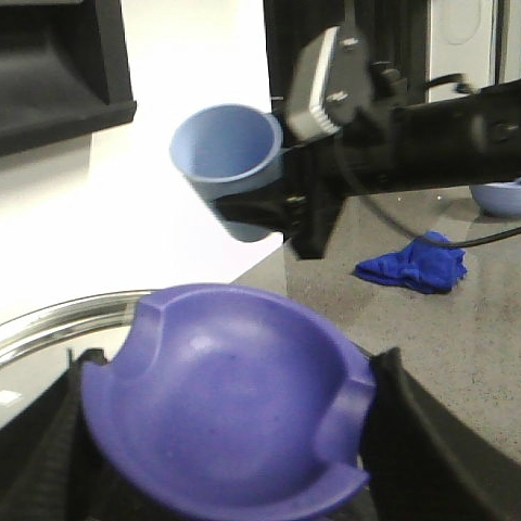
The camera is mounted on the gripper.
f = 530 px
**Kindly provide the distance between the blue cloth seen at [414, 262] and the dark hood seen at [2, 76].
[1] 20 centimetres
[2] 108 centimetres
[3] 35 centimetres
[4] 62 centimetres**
4

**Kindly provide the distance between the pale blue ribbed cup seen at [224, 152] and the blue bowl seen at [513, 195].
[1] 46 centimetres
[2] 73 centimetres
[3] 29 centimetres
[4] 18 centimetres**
2

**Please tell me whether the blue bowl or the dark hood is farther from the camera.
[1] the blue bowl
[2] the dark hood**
1

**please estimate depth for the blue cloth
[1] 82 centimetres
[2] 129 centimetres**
1

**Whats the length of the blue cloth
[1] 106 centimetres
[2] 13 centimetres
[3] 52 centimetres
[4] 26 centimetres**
2

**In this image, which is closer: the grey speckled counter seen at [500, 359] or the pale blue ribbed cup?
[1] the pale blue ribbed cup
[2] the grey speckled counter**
1

